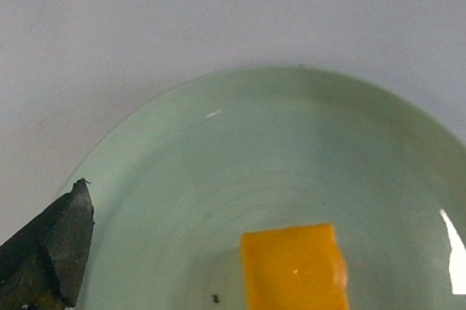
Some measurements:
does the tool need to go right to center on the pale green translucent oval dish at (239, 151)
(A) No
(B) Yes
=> A
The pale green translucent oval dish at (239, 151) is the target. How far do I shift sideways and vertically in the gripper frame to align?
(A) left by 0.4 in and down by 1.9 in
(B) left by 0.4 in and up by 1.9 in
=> A
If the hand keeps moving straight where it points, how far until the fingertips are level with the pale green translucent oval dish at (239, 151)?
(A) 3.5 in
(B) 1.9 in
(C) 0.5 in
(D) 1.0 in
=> A
